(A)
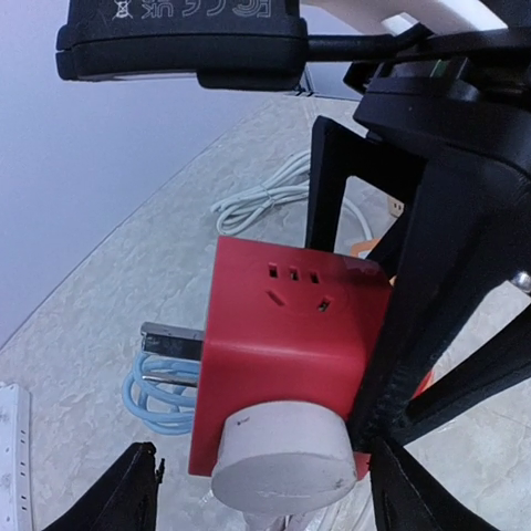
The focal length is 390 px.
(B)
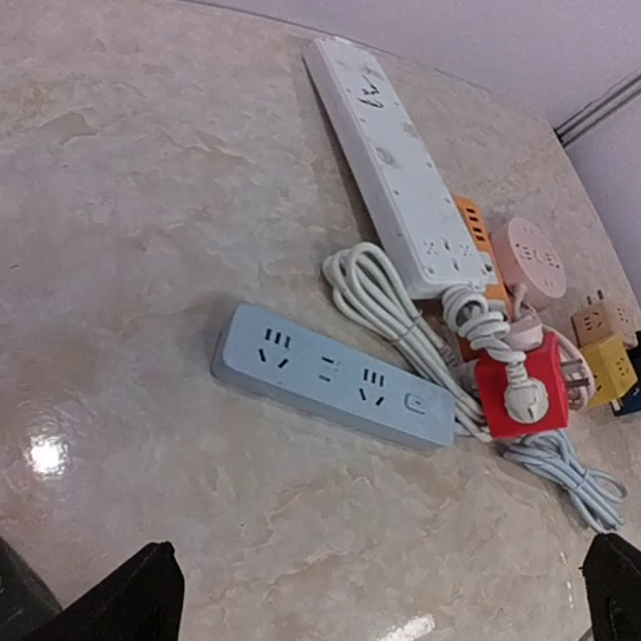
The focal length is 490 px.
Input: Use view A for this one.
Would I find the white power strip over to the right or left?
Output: Left
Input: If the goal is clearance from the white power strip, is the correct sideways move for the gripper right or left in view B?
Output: Left
